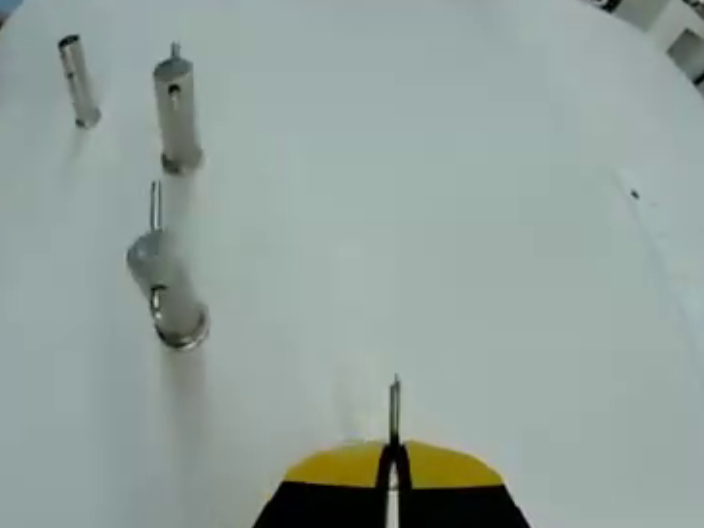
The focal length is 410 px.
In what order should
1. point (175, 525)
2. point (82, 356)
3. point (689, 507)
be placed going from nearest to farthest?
1. point (175, 525)
2. point (82, 356)
3. point (689, 507)

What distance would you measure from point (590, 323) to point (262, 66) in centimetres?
29.0

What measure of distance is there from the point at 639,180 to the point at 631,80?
0.270 metres

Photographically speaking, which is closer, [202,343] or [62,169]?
[202,343]

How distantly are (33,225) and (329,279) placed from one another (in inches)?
6.84

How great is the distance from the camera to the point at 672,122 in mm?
443

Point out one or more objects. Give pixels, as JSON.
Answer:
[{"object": "thin cotter pin", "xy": [393, 409]}]

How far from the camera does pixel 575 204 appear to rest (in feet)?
0.920

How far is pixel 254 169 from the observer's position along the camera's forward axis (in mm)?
226

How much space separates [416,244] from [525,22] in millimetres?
415

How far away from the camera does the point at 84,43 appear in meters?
0.249

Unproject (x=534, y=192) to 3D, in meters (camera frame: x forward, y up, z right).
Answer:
(0.273, 0.052, 0.132)

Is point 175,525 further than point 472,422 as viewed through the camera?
No

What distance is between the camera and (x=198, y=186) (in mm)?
213

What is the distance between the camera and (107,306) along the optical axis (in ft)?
0.566

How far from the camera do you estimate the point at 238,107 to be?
24.6 cm

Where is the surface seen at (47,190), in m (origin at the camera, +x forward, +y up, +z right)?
(0.189, 0.043, -0.180)

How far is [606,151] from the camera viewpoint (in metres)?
0.333
